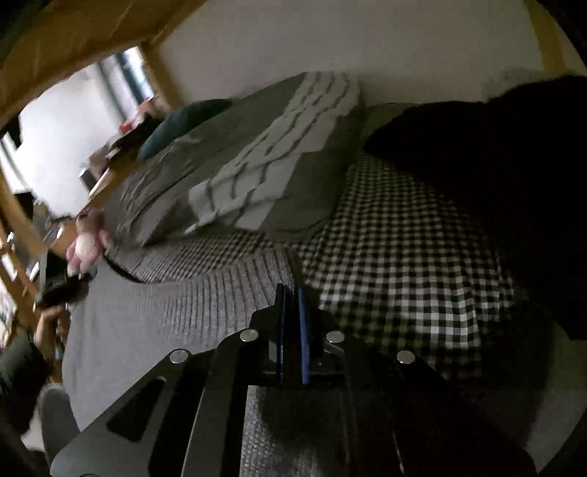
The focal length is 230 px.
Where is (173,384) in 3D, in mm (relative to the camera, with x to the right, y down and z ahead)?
(-38, 48, 54)

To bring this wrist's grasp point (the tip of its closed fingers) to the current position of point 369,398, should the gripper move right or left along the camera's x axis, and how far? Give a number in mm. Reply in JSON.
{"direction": "right", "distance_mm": 22}

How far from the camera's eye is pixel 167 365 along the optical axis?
0.209 feet

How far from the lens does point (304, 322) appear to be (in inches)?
3.62

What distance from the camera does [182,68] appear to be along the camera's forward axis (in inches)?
33.97

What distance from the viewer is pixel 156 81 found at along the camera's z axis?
2.836 feet

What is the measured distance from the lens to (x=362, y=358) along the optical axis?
0.223 ft

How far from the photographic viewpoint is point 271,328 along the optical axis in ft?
0.297

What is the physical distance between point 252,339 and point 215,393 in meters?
0.030

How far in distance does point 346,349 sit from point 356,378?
0.56 inches

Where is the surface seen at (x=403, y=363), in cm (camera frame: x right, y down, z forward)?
(4.0, 4.4, 6.3)

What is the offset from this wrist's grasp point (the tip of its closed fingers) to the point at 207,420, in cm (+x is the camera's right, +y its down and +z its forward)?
(-2.3, 1.3, -8.6)

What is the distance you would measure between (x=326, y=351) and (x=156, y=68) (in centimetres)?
146.8

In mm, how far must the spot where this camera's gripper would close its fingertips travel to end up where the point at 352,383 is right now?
74

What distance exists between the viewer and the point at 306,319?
0.093 m

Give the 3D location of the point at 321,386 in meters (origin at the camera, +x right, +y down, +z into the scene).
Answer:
(0.011, 0.053, 0.067)

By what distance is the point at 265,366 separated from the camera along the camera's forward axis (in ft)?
0.235

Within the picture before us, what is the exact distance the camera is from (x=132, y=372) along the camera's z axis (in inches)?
6.95

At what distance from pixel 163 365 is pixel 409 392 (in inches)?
3.33

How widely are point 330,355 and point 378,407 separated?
3.0cm
